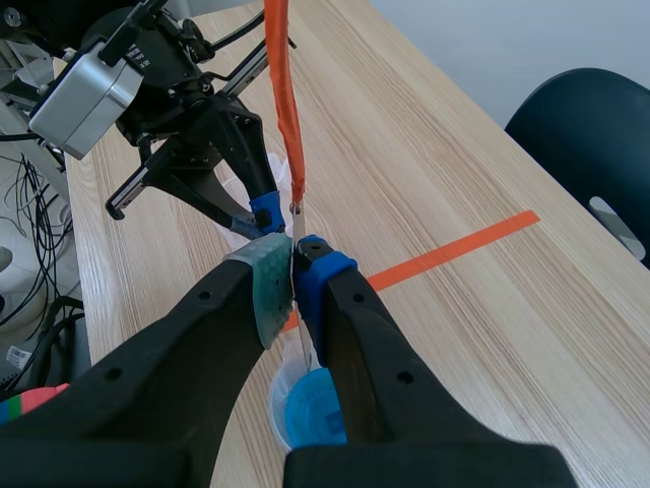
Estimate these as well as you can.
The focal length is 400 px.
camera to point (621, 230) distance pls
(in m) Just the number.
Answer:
0.559
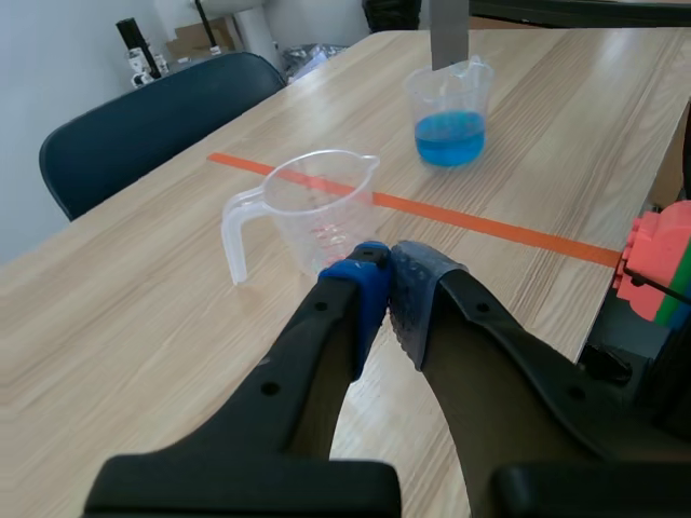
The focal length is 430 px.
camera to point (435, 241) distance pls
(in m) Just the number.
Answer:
0.391
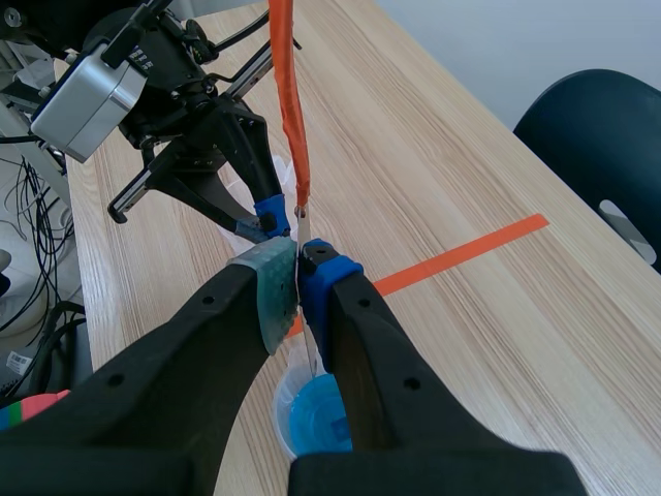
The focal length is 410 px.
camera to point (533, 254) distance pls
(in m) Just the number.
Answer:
0.467
